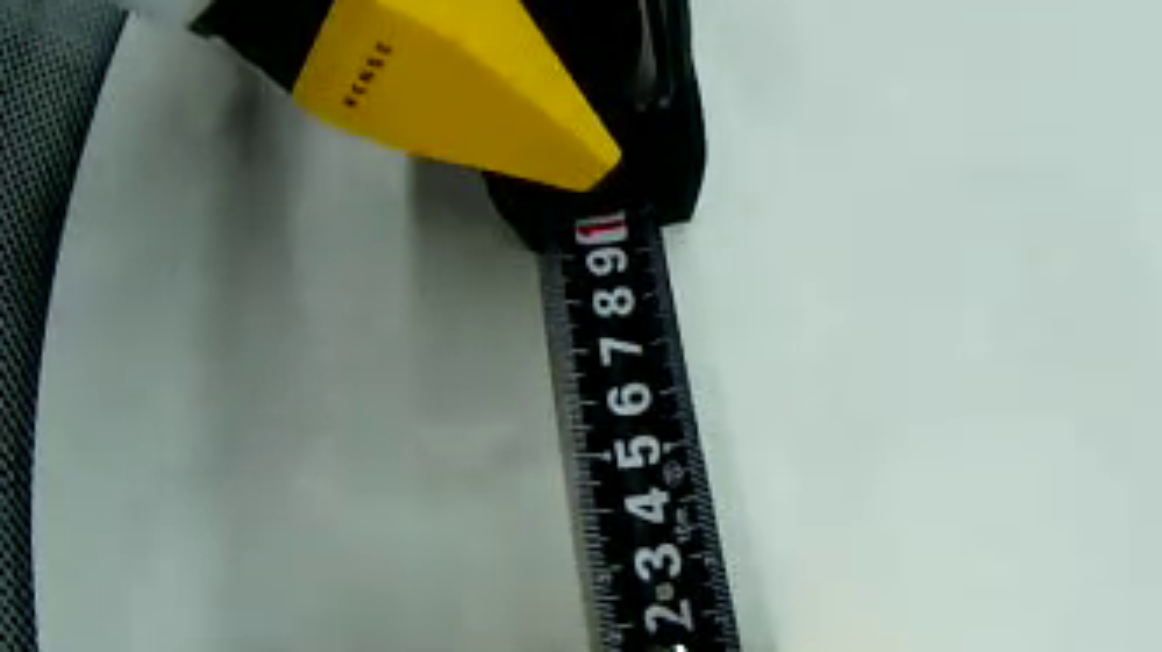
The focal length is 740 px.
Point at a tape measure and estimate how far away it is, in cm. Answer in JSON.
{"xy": [664, 625], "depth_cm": 11.5}
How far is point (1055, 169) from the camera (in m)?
0.16
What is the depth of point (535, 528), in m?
0.14
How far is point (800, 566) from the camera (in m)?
0.13
